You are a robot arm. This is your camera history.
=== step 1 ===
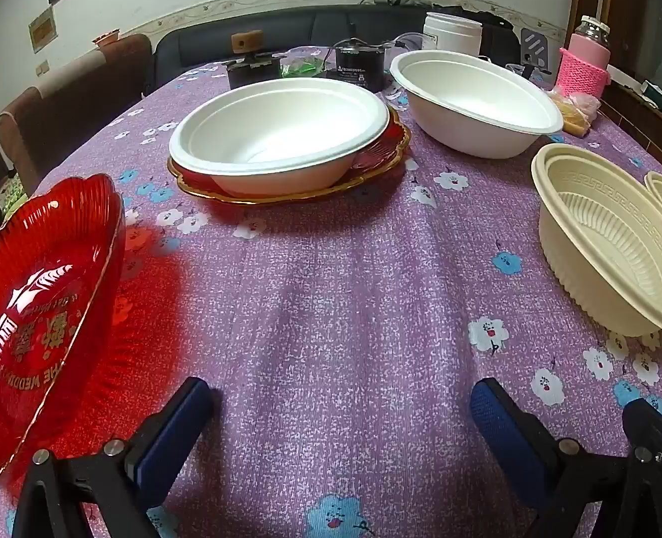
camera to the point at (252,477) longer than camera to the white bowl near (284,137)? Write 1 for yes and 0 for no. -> 0
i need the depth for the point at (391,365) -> ~11.4 cm.
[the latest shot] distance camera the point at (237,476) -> ~8.8 cm.
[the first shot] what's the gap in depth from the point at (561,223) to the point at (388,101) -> ~18.9 cm.
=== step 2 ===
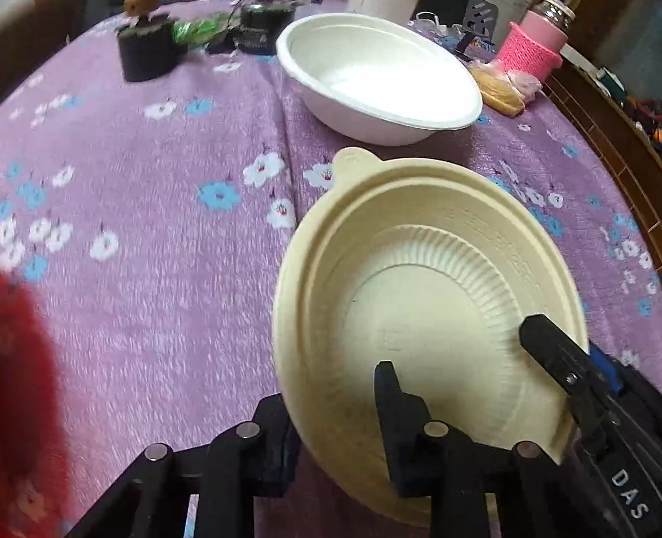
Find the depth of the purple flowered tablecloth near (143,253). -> ~13.7 cm.
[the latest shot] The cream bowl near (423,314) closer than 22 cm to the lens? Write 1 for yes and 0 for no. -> 1
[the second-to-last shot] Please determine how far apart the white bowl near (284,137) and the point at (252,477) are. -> ~20.9 cm.
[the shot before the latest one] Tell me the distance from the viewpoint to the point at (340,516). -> ~7.8 cm.
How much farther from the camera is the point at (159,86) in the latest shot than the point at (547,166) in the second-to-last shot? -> 7.1 cm.
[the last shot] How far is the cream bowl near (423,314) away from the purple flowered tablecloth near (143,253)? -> ~14.1 cm.
